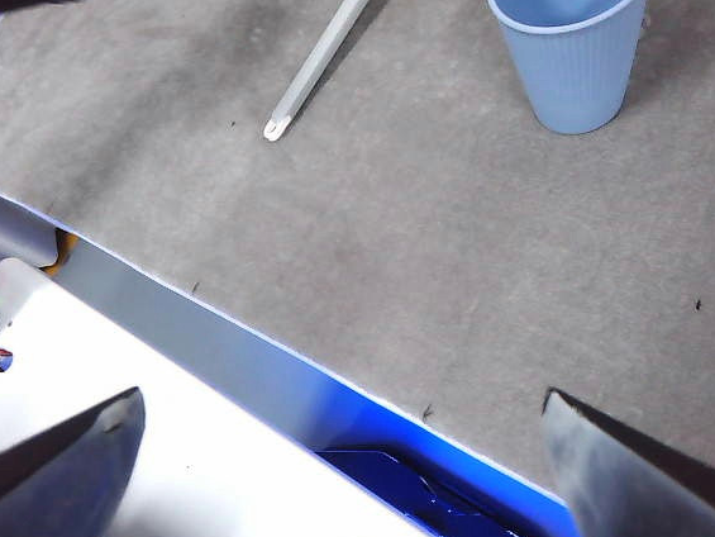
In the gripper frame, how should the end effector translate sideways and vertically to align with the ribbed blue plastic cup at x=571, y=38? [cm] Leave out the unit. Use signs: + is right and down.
(+11.3, -8.6)
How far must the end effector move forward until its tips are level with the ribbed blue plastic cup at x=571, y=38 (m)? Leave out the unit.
0.197
